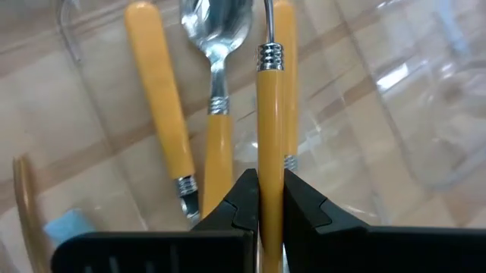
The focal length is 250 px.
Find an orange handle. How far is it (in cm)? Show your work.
Position in the image: (142, 17)
Endpoints: (146, 93), (175, 85)
Apparent size = sqrt((175 - 146)**2 + (93 - 85)**2) = 30 px
Real size ~ 1.5 cm
Distance = focal length * real size / apparent size = 250 * 1.5 / 30 = 12.5 cm
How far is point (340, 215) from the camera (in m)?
0.07
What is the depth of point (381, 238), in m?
0.04
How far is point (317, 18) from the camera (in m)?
0.16
